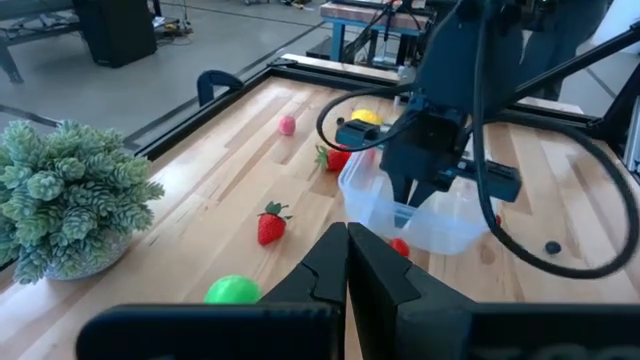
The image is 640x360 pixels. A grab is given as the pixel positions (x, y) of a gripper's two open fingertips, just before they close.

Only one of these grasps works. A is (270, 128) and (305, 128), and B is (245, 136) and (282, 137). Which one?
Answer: A

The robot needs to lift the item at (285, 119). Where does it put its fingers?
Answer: [[274, 128], [300, 128]]

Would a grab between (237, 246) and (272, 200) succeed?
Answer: No

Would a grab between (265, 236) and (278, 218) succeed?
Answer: No

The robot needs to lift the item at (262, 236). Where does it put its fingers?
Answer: [[253, 221], [293, 233]]

